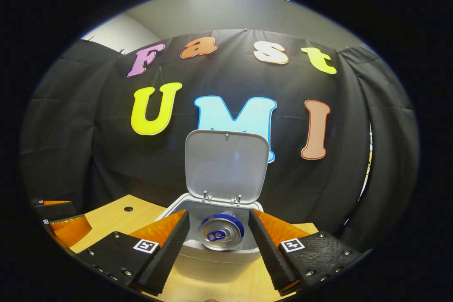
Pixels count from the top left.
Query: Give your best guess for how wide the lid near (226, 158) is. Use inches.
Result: 7.1 in
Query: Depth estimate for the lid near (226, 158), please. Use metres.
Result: 0.283 m
